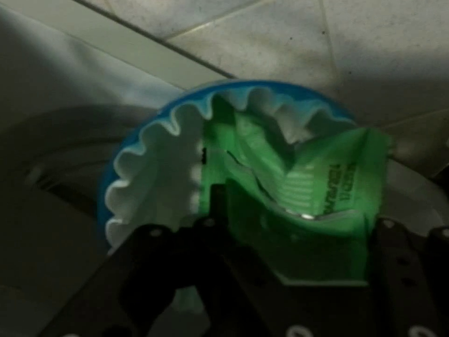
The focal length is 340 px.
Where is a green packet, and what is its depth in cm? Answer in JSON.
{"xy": [322, 205], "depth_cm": 13.4}
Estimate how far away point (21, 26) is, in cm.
15.3
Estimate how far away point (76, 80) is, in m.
0.170
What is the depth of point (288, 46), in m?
0.205
